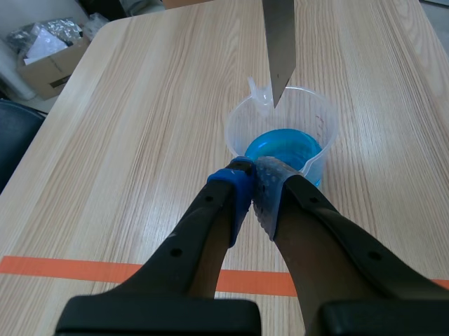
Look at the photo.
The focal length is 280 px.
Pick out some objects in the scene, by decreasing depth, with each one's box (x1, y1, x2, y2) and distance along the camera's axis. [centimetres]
- clear plastic bag: [83, 13, 109, 41]; 166.9 cm
- cardboard box: [17, 38, 89, 99]; 162.1 cm
- black chair: [0, 99, 45, 193]; 43.5 cm
- clear plastic beaker: [225, 78, 338, 186]; 25.6 cm

